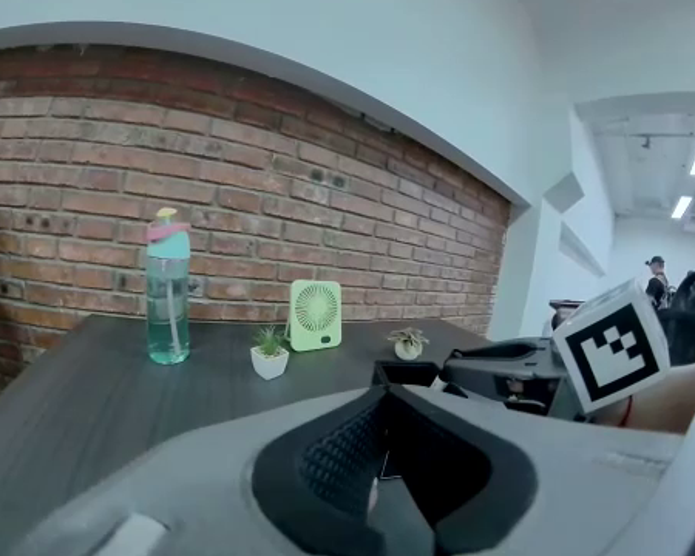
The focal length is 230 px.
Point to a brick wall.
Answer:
[84, 173]

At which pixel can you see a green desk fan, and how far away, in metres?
[311,314], 0.559 metres

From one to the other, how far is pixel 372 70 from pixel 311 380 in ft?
2.590

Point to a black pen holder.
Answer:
(405,376)

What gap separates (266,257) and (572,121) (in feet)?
5.452

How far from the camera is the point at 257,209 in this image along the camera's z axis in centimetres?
61.2

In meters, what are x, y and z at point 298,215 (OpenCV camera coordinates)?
(-0.142, -0.178, 0.664)

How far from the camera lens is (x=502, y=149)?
817 mm

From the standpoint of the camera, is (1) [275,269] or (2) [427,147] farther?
(2) [427,147]

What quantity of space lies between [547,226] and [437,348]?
109.0 cm

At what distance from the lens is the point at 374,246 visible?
0.791 meters

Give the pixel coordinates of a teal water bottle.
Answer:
[169, 288]

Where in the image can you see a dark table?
(84,382)

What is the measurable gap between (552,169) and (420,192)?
33.23 inches

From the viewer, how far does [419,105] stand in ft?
1.979

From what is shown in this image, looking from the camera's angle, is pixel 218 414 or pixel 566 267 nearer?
pixel 218 414

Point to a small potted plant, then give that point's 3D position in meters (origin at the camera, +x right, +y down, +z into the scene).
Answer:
(271, 354), at (-0.142, 0.139, 0.420)

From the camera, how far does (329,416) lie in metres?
0.084

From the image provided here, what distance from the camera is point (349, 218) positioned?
73.2 cm

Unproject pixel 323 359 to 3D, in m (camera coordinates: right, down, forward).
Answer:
(-0.057, 0.183, 0.521)

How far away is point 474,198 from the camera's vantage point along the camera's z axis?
3.212 ft

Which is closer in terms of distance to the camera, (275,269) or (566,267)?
(275,269)

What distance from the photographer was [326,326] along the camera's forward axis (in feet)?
1.897
